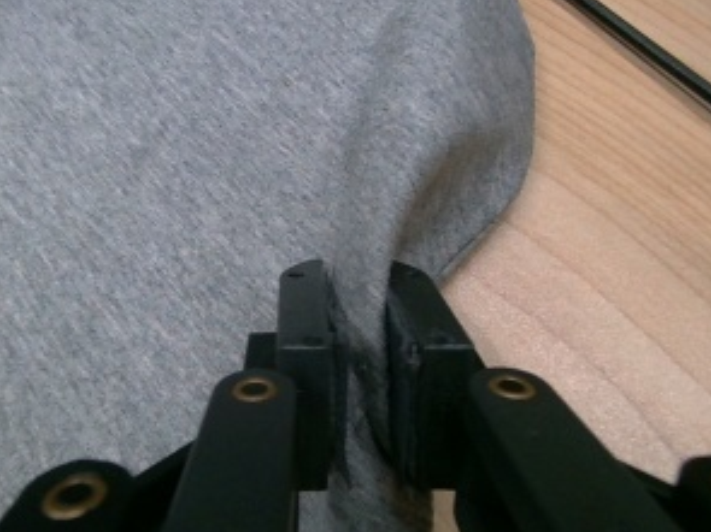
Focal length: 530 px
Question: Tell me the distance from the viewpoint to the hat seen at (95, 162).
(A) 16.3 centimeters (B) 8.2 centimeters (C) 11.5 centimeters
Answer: C

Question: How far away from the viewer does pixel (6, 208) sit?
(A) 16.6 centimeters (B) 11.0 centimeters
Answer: B

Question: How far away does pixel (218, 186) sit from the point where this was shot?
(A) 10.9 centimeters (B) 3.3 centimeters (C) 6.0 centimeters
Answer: A

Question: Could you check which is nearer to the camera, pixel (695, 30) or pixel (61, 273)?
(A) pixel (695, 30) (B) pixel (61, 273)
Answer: B

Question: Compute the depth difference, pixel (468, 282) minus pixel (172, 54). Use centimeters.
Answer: -2.1 centimeters

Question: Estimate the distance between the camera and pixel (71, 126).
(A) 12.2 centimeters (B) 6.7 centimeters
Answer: A

